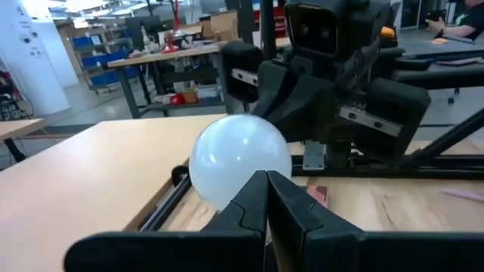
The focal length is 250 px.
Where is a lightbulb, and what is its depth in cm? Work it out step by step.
Position in the image: (240, 144)
Opposite edges: (190, 178), (281, 136)
Span in pixels = sqrt((281 - 190)^2 + (178 - 136)^2) = 100 px
Real span: about 5.5 cm
Distance = focal length * real span / span in pixels = 250 * 5.5 / 100 = 13.8 cm
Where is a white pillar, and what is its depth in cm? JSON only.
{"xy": [24, 56], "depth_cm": 415.4}
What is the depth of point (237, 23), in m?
2.48
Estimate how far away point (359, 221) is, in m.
0.44
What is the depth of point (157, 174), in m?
0.70
